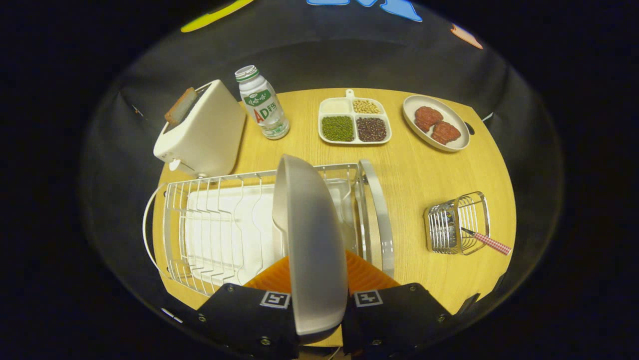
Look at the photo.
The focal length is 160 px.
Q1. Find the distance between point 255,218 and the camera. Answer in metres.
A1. Somewhere near 0.272 metres.

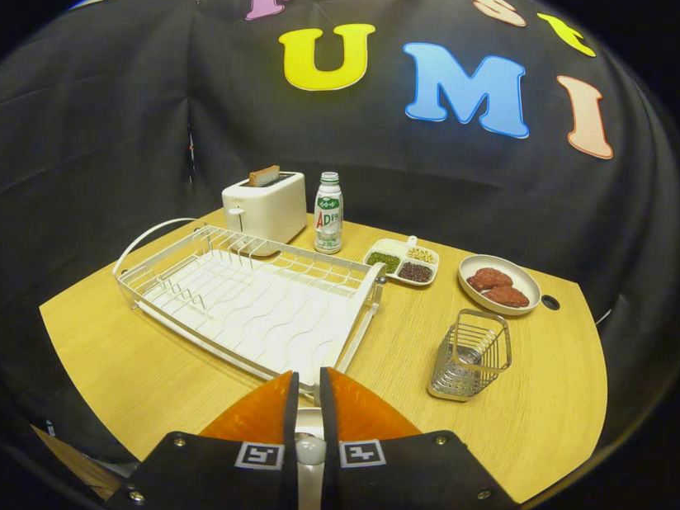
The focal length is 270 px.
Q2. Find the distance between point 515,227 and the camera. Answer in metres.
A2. Somewhere near 0.664 metres.

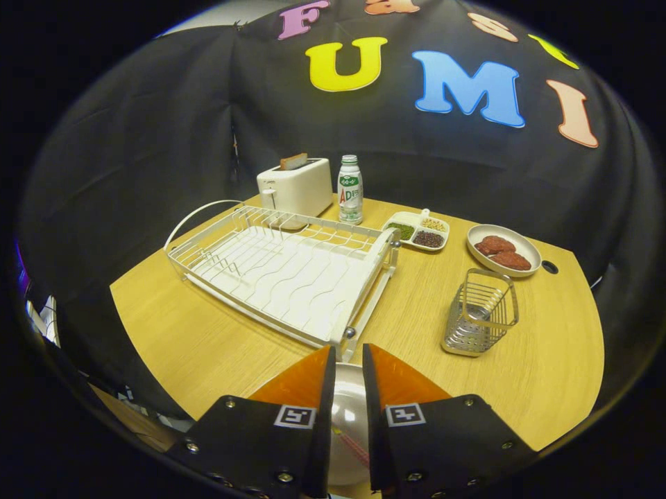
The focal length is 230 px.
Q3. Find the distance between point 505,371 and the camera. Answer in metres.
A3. Somewhere near 0.201 metres.

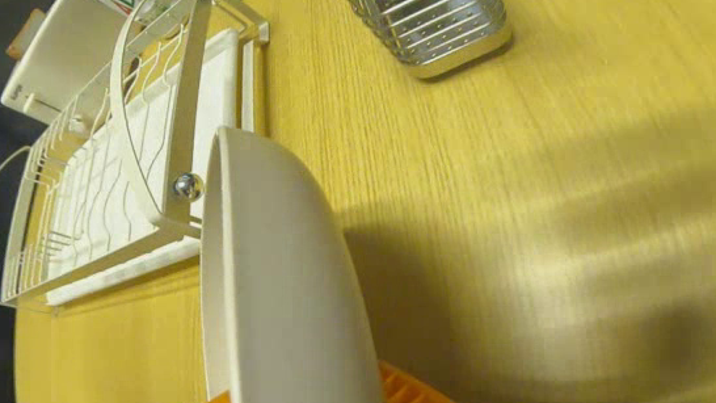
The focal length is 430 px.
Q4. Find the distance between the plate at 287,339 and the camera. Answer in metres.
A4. Somewhere near 0.078 metres.

